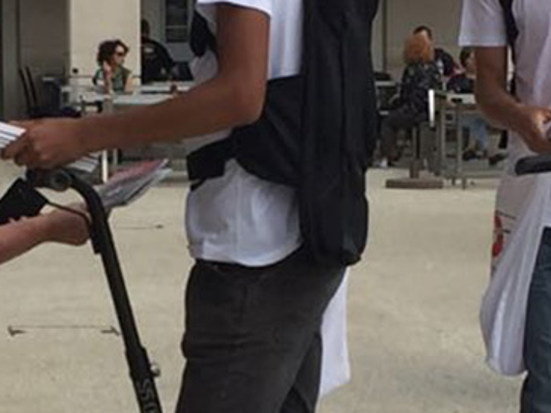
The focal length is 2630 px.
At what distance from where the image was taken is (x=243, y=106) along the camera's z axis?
440 cm

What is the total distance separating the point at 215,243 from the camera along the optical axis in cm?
458

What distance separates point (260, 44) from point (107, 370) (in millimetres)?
6845

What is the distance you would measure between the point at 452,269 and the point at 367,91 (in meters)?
11.2

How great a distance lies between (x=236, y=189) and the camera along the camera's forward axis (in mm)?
4565

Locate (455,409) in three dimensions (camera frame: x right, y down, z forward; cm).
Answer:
(69, 78, 1008)

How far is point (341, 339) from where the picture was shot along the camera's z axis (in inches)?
198

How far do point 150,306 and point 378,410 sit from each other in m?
3.87

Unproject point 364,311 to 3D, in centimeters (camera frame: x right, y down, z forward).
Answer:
(46, 54, 1349)

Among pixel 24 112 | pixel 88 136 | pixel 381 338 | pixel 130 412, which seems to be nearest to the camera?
pixel 88 136

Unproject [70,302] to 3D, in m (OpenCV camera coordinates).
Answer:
(-1.08, 0.50, 13.80)

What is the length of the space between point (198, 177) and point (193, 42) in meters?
0.25

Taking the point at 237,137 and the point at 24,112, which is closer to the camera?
the point at 237,137

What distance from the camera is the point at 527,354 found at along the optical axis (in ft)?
17.9

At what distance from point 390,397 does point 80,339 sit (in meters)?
2.26

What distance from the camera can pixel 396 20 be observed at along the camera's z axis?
112 ft

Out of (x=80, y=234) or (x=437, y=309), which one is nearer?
(x=80, y=234)

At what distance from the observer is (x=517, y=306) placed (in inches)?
215

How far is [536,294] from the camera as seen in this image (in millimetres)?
5449

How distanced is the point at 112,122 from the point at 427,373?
6.79 meters

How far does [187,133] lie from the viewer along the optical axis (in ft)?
14.4

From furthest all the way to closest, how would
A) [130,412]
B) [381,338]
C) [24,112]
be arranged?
[24,112]
[381,338]
[130,412]

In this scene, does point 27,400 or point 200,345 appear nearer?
point 200,345
